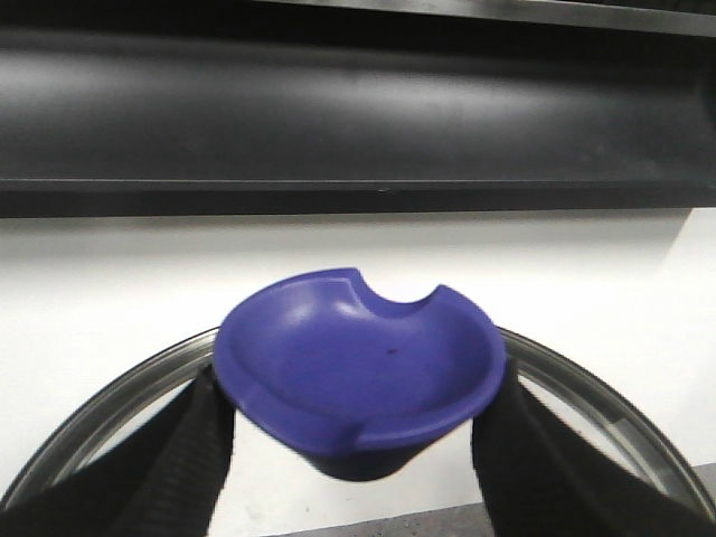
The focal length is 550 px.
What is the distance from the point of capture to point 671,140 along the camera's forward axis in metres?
0.415

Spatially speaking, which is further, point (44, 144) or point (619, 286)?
point (619, 286)

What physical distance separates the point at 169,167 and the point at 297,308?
21.7 cm

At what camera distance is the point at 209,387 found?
0.321 feet

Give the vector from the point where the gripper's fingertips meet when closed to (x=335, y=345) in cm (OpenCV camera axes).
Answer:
(-0.5, -1.1, 0.8)

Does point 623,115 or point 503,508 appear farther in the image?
point 623,115

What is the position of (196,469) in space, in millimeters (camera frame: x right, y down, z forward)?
(-26, 35, 88)

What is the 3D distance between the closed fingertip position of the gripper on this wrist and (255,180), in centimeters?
22.5

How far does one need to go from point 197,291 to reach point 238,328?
29.4 cm

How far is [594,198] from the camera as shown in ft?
1.276

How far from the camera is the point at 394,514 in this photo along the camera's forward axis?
20.23 inches

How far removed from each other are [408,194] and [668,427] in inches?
16.44

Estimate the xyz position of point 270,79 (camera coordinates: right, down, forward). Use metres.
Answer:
(-0.053, -0.100, 0.334)

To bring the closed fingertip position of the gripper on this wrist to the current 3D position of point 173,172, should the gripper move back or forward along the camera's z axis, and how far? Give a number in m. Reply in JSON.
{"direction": "forward", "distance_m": 0.199}

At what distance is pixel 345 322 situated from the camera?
0.424ft

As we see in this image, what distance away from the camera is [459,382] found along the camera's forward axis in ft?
0.375

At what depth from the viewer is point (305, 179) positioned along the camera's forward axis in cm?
33.4

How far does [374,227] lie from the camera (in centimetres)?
42.4

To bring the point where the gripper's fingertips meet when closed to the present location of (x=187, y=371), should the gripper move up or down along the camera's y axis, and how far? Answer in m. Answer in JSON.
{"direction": "down", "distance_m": 0.030}

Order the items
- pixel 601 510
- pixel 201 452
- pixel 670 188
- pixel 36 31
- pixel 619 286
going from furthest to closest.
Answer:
pixel 619 286
pixel 670 188
pixel 36 31
pixel 201 452
pixel 601 510

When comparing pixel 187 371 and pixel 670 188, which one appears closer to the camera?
pixel 187 371

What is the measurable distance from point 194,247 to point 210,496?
30.9 centimetres

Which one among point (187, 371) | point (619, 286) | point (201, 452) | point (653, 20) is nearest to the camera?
point (201, 452)

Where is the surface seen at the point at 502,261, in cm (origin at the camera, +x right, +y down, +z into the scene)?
(12.0, 1.2, 46.0)

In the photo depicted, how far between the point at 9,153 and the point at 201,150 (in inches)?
3.85

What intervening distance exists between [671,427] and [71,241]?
0.577 m

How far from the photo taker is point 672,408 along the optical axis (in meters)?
0.558
